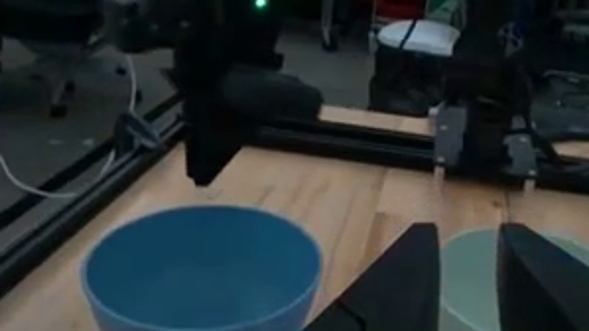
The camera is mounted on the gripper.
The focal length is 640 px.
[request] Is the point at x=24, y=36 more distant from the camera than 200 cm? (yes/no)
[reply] Yes
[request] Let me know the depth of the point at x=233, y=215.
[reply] 50.8 cm
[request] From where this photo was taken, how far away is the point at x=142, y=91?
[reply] 375.2 cm
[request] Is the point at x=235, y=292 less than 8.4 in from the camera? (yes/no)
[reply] No
